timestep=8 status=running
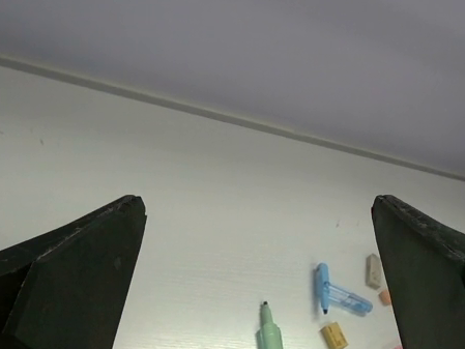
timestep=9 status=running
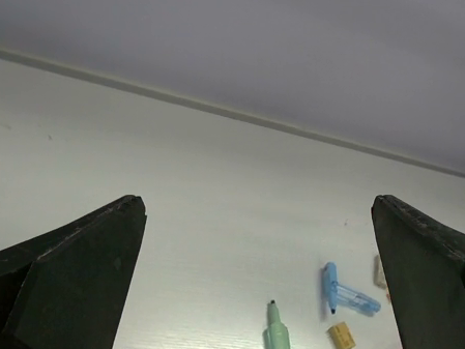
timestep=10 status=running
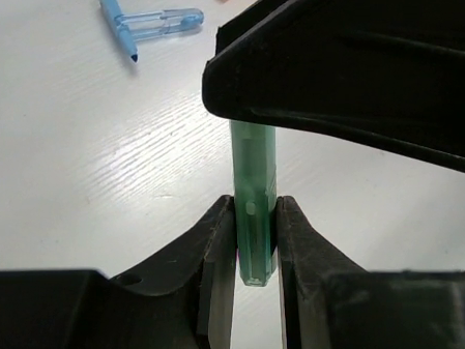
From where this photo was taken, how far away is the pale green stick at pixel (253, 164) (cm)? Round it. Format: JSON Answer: {"result_cm": 13}
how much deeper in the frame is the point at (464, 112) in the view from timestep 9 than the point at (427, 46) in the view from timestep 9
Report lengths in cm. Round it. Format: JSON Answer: {"result_cm": 11}
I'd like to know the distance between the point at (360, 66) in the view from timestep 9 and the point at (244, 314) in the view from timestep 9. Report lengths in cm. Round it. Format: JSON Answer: {"result_cm": 47}
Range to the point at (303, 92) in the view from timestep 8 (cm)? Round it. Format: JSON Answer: {"result_cm": 76}
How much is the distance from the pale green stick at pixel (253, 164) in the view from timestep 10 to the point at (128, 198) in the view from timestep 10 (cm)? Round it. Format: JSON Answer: {"result_cm": 23}
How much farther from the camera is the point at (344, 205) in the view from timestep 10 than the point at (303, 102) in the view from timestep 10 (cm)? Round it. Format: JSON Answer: {"result_cm": 28}
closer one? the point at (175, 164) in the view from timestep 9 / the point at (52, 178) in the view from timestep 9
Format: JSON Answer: {"result": "point at (52, 178) in the view from timestep 9"}
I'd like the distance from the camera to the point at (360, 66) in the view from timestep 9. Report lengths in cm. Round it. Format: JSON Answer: {"result_cm": 71}
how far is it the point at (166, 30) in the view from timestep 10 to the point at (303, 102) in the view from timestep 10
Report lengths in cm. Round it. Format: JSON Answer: {"result_cm": 34}
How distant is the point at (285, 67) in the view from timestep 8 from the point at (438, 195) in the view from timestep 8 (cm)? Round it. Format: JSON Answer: {"result_cm": 43}
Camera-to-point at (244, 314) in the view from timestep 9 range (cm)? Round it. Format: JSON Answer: {"result_cm": 50}
